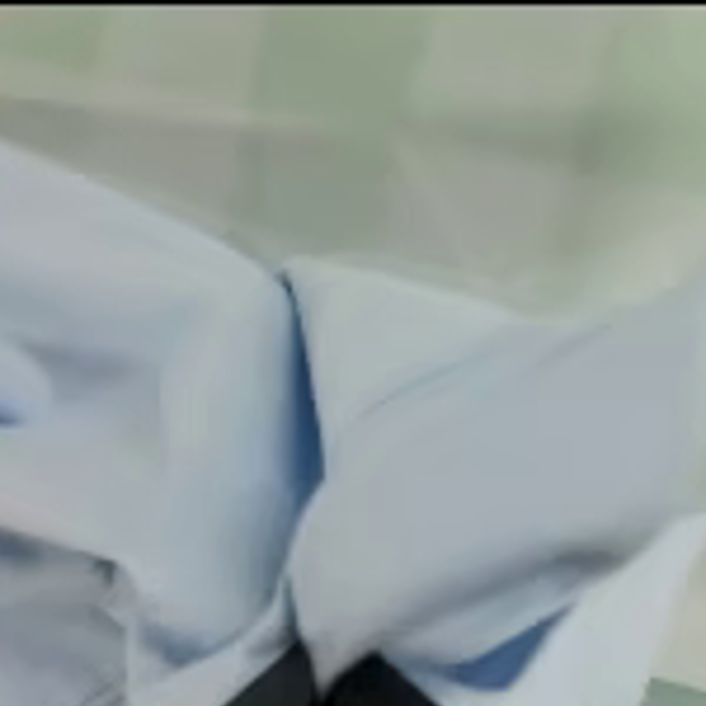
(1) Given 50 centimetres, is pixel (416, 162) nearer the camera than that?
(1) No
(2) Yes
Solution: 2
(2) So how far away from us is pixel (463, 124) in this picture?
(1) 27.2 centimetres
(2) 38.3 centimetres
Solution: 1
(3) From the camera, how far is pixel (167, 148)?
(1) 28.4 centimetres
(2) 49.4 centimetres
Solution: 1
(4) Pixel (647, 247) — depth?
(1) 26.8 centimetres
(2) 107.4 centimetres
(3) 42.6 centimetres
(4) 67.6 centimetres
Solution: 1
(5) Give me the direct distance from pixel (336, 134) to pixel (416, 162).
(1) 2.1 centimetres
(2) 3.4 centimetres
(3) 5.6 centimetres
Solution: 1
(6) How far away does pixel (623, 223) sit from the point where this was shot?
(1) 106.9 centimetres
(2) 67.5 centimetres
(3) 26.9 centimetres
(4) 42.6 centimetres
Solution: 3
